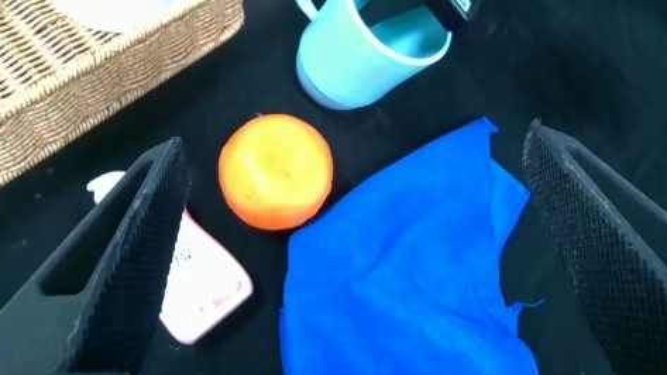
The distance from the surface at 347,137 to the surface at 583,191 is 26.3 cm.
Measured from the camera, the closer of the towel at pixel 405,268 and the surface at 518,288 is the towel at pixel 405,268.
From the look of it, the surface at 451,236 is 30.6 cm from the camera.
Comparing the surface at 347,137 and the surface at 79,164, the more distant object is the surface at 347,137.
